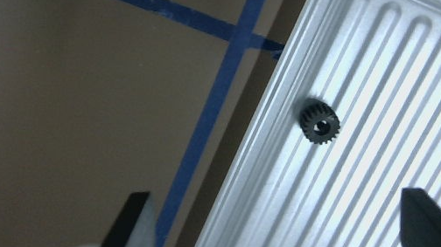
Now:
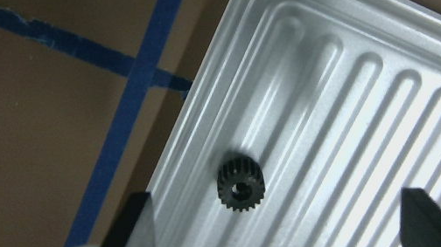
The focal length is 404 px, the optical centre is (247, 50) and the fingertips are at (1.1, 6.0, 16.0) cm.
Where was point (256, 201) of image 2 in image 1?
[332, 136]
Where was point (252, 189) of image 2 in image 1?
[330, 126]
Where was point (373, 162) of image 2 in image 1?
[422, 104]
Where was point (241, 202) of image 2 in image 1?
[321, 136]
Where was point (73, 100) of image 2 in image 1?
[186, 61]
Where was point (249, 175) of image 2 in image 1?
[329, 115]
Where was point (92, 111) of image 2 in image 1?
[200, 69]
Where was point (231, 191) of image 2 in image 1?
[313, 128]
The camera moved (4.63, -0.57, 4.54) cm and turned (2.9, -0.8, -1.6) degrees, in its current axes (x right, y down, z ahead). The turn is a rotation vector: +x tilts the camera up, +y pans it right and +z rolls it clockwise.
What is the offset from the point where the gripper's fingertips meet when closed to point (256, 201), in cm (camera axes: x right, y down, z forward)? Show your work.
Same point in image 1: (332, 136)
Lens distortion: small
With the camera's turn undone = (332, 136) rotated by (-2.9, 0.8, 1.6) degrees = (336, 160)
Disparity in x = 336 - 256 = 80 px
Pixels from centre = 336 - 247 = 89 px
Depth = (focal length * move right - pixels from centre * move ahead) / disparity = (404 * 4.63 - 89 * 4.54) / 80 = (1870.52 - 404.06) / 80 = 1466.46 / 80 = 18.3 cm
Right of the camera = (x - centre x) * depth / focal length = (256 - 247) * 18.3 / 404 = 0.4 cm
Down from the camera = (y - centre y) * depth / focal length = (201 - 50) * 18.3 / 404 = 6.8 cm
Offset = (right, down, depth) - fingertips = (0.4, 6.8, 18.3) - (1.1, 6.0, 16.0) = (-0.7, 0.8, 2.3) cm
Between the fingers? no
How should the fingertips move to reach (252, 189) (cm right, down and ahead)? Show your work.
Same point in image 1: (330, 126)
Lens distortion: small
With the camera's turn undone = (330, 126) rotated by (-2.9, 0.8, 1.6) degrees = (334, 150)
Disparity in x = 334 - 252 = 82 px
Pixels from centre = 334 - 247 = 87 px
Depth = (focal length * move right - pixels from centre * move ahead) / disparity = (404 * 4.63 - 87 * 4.54) / 82 = (1870.52 - 394.98) / 82 = 1475.54 / 82 = 18.0 cm
Right of the camera = (x - centre x) * depth / focal length = (252 - 247) * 18.0 / 404 = 0.2 cm
Down from the camera = (y - centre y) * depth / focal length = (189 - 50) * 18.0 / 404 = 6.2 cm
Offset = (right, down, depth) - fingertips = (0.2, 6.2, 18.0) - (1.1, 6.0, 16.0) = (-0.9, 0.2, 2.0) cm
Between the fingers? no
